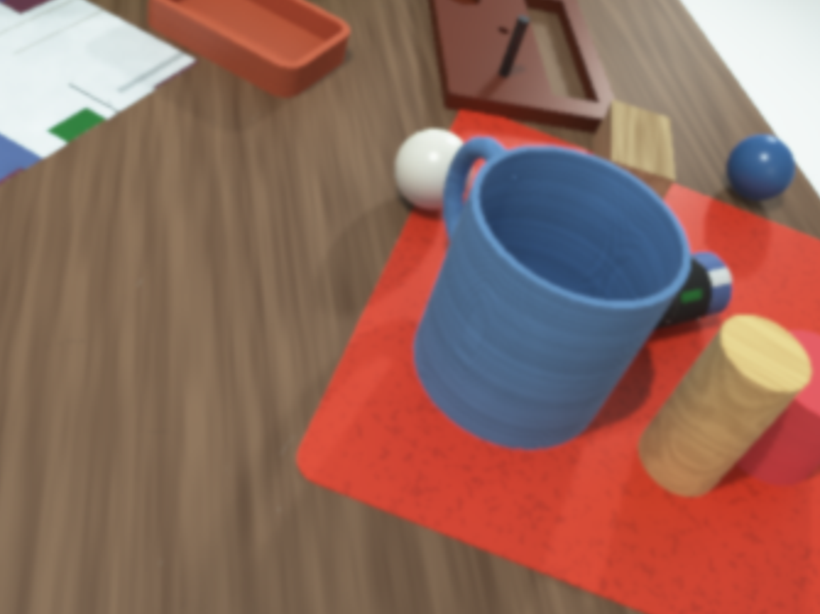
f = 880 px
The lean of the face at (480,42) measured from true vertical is 90°.
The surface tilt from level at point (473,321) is 90°.
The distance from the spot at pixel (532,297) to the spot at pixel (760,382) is 89 millimetres.
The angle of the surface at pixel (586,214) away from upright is 0°.
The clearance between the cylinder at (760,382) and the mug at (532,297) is 21 millimetres.
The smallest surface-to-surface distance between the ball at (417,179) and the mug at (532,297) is 16 millimetres.
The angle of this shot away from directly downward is 44°.
